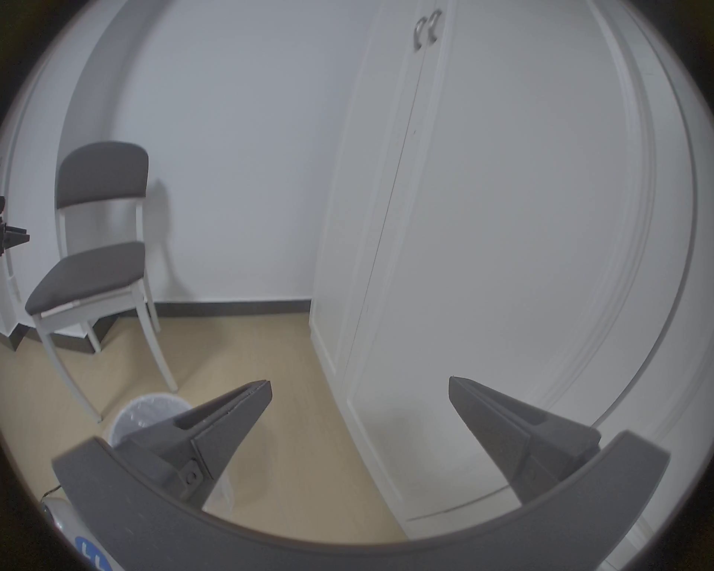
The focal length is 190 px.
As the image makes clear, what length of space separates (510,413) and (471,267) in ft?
0.614

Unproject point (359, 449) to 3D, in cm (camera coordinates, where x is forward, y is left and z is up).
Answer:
(46.8, -0.6, -48.3)

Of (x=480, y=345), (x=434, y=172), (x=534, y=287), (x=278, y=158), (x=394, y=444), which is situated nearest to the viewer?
(x=534, y=287)

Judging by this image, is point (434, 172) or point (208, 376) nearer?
point (434, 172)

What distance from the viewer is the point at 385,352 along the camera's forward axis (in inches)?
13.91

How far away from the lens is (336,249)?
22.35 inches

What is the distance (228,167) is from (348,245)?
0.634 meters

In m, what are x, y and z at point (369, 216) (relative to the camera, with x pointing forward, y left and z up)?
(0.403, -0.027, 0.152)

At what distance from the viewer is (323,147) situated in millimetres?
731

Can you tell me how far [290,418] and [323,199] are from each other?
890 mm

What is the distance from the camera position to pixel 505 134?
0.144m

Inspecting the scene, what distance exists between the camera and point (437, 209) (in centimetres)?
24.6

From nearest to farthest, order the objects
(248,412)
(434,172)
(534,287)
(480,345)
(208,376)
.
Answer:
(248,412), (534,287), (480,345), (434,172), (208,376)

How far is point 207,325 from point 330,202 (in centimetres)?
81.5

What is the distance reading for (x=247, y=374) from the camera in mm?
633

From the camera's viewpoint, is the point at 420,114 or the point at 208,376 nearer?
the point at 420,114

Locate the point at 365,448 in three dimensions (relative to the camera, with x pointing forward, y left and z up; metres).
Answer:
(0.417, -0.021, -0.425)

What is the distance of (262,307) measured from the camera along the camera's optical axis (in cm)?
95.0

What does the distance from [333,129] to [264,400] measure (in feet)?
3.222

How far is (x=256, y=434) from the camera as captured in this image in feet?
1.482

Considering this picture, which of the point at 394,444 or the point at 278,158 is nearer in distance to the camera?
the point at 394,444

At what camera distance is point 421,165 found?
0.265m

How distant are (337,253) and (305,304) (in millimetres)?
580
